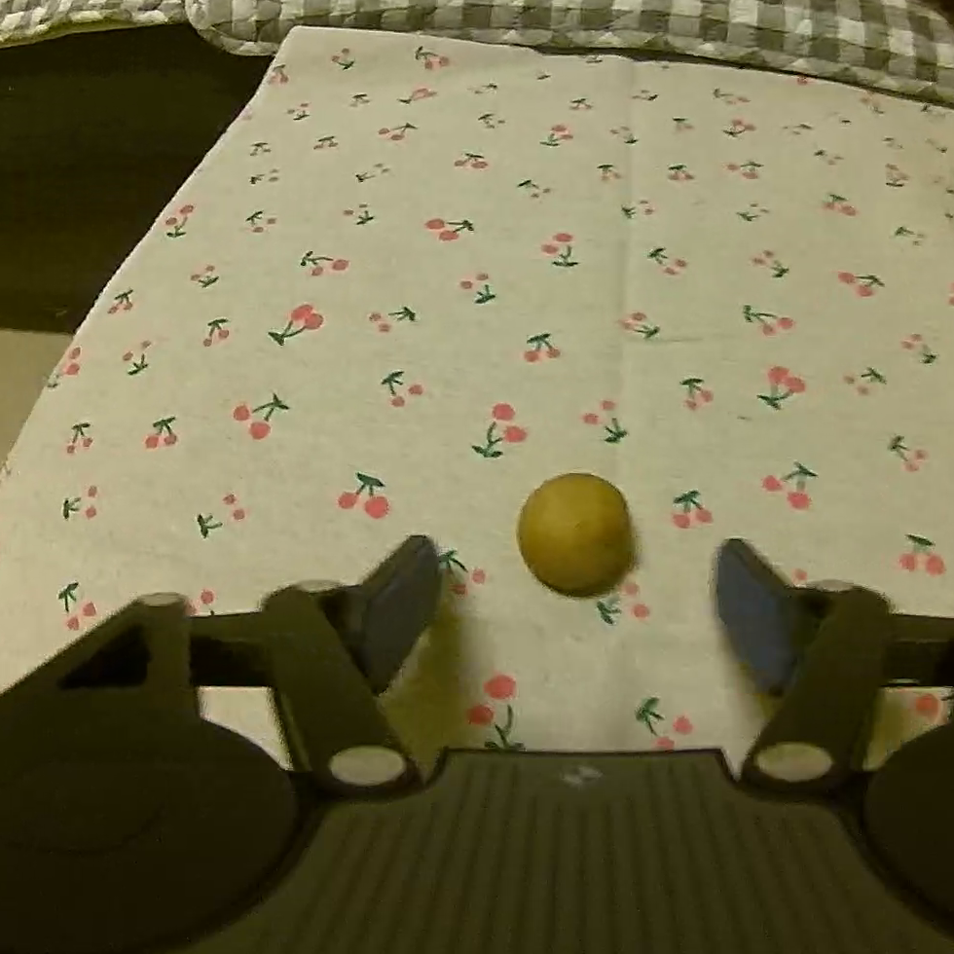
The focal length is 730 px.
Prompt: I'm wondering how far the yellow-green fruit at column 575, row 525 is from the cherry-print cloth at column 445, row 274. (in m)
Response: Close to 0.114 meters.

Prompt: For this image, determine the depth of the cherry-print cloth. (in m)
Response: Roughly 0.240 meters.

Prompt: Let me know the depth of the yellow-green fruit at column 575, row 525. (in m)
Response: The yellow-green fruit at column 575, row 525 sits about 0.161 meters away.

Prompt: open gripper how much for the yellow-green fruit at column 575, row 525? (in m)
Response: Roughly 0.027 meters.

